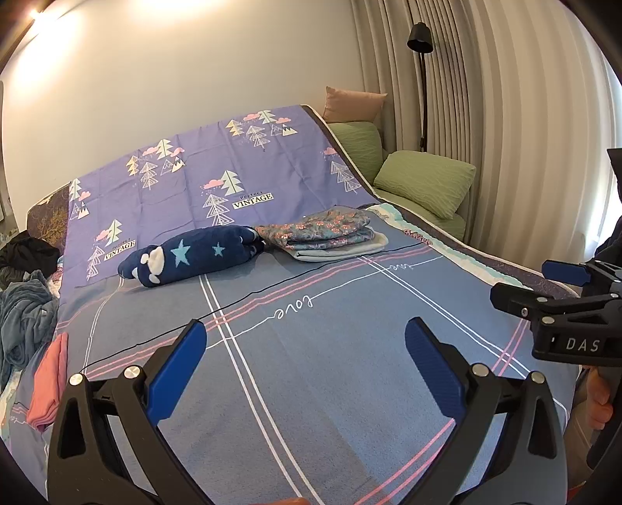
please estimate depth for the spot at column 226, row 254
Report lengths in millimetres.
Around 458mm
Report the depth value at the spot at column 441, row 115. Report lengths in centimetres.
Around 95.0cm
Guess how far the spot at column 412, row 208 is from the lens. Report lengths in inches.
Around 38.6in
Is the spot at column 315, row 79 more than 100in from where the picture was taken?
No
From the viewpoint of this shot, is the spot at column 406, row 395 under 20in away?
Yes
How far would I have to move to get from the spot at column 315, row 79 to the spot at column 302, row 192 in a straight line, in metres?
Around 0.912m
